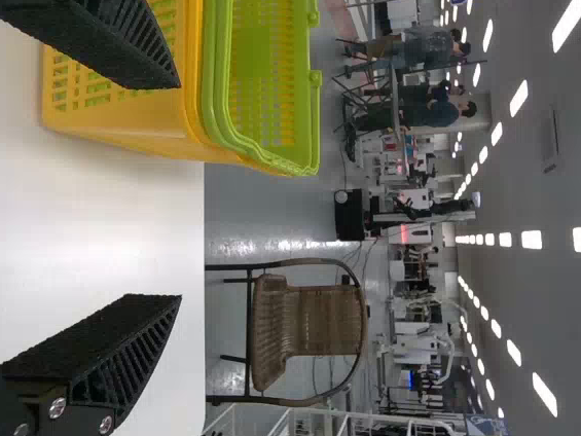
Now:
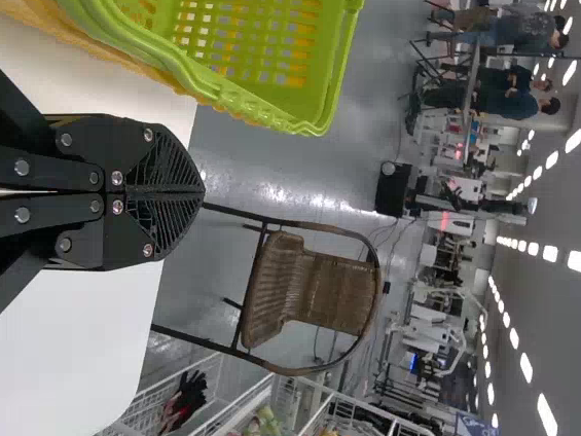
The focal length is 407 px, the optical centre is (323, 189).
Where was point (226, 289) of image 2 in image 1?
[221, 346]
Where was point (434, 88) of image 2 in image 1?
[363, 115]
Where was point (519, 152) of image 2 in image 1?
[454, 154]
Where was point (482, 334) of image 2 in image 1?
[467, 334]
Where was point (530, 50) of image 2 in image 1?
[438, 64]
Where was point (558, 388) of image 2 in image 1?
[547, 362]
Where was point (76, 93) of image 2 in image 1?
[132, 184]
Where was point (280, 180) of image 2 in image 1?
[247, 232]
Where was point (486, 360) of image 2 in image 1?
[477, 358]
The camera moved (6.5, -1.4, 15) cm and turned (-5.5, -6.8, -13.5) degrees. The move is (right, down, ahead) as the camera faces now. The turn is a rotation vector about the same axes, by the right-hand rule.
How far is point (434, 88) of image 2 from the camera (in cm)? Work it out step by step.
Same point in image 1: (363, 115)
Lens distortion: small
Corrected for the turn = (363, 115) rotated by (5.5, 6.8, 13.5) degrees = (435, 90)
Shift in y = 90 - 88 = 2 px, too small to triangulate
Depth ≈ 538.3 cm
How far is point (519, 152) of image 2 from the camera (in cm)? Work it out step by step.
Same point in image 1: (454, 154)
Lens distortion: small
Corrected for the turn = (454, 154) rotated by (5.5, 6.8, 13.5) degrees = (521, 151)
Shift in x = 521 - 519 = 2 px, too small to triangulate
Depth ≈ 931.4 cm
